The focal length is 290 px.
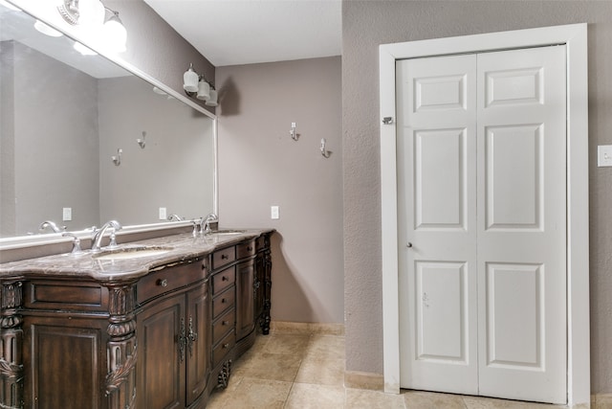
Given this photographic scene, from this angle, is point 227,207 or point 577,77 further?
point 227,207

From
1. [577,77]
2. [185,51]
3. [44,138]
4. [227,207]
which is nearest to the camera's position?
[44,138]

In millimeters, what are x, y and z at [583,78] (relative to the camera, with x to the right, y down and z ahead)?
(1521, -691, 1583)

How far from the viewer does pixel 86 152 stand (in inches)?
61.9

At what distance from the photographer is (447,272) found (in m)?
1.74

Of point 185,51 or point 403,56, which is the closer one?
point 403,56

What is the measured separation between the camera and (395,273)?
175 centimetres

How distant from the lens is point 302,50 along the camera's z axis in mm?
2561

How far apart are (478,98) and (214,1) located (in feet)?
5.88

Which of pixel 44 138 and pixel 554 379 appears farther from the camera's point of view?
pixel 554 379

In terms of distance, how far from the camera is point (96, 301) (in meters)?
1.05

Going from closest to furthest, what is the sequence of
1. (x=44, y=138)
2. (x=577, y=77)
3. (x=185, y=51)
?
(x=44, y=138)
(x=577, y=77)
(x=185, y=51)

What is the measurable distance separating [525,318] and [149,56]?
114 inches

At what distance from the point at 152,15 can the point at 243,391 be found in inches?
101

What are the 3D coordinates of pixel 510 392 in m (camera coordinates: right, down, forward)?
(1.19, 1.09, 1.68)

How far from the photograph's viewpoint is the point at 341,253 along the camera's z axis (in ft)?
8.66

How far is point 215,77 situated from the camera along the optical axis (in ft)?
9.29

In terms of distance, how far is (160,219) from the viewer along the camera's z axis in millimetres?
2117

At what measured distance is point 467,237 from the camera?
1.72 m

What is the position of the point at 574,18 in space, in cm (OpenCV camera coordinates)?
(150, -104, 162)

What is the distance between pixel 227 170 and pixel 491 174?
2179mm

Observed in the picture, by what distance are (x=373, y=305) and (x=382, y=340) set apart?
22 centimetres

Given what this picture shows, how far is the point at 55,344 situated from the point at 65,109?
1.10m
